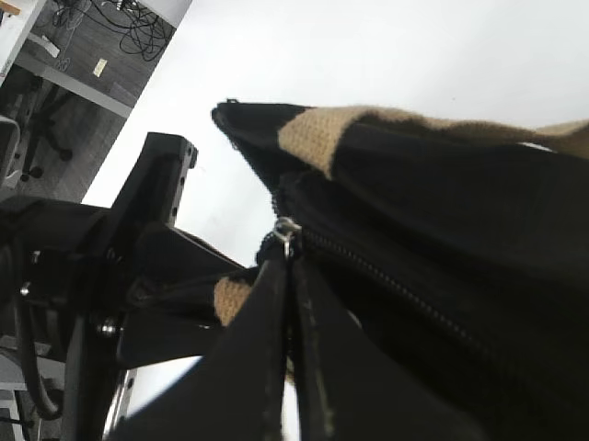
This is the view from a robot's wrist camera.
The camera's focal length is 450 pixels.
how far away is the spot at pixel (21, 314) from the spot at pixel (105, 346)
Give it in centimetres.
3.8 cm.

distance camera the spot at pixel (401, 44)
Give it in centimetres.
34.5 cm.

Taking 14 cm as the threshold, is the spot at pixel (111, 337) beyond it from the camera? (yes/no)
Yes.

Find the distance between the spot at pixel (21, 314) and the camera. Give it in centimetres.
19.8 cm.

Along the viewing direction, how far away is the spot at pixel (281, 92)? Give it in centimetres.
43.0 cm.

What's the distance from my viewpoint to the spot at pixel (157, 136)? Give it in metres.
0.239 m.

